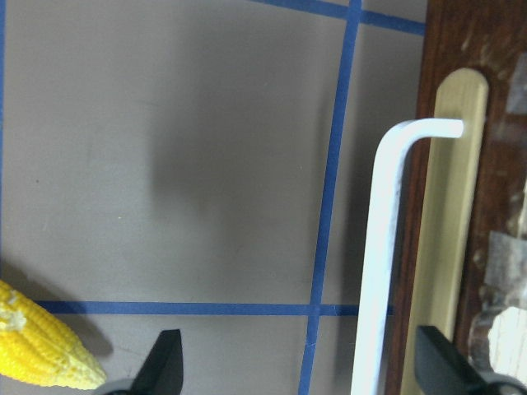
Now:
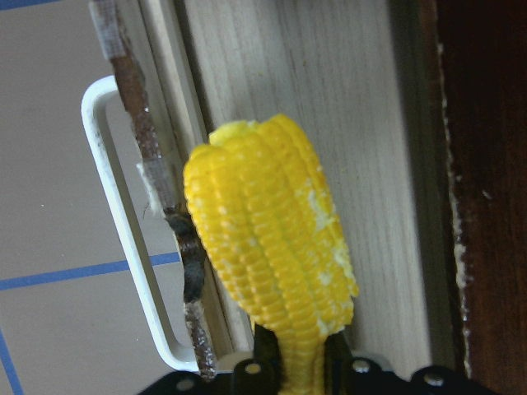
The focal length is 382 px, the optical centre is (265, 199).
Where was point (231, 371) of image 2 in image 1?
on the gripper
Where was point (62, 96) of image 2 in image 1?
[188, 99]
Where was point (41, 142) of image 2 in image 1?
[144, 143]
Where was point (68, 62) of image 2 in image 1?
[210, 65]
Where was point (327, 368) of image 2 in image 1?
on the gripper
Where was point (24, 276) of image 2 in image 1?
[59, 300]
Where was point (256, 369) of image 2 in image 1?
on the gripper
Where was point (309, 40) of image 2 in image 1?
out of view
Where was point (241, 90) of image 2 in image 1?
hidden
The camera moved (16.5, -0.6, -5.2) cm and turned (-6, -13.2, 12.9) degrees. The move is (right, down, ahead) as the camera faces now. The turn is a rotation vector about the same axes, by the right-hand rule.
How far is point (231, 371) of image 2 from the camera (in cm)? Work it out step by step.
Same point in image 1: it moves with the camera, so can't triangulate
Depth by eye ≈ 11.3 cm
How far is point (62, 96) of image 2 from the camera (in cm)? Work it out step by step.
Same point in image 1: (188, 99)
Lens distortion: small
Without the rotation = (188, 99) rotated by (6, 13.2, -12.9) degrees = (250, 69)
Shift in x = 250 - 62 = 188 px
Pixels from centre = 250 - 265 = -15 px
Depth = (focal length * move right - pixels from centre * move ahead) / shift = (382 * 16.5 - (-15) * (-5.2)) / 188 = (6303 - 78) / 188 = 6225 / 188 = 33.1 cm
